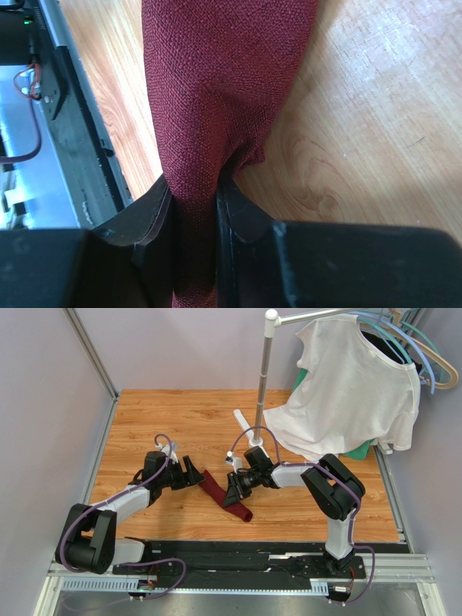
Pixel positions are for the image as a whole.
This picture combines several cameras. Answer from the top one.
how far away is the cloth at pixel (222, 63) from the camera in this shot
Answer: 0.103m
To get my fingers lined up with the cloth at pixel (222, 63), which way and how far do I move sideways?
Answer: 0.010m to the right
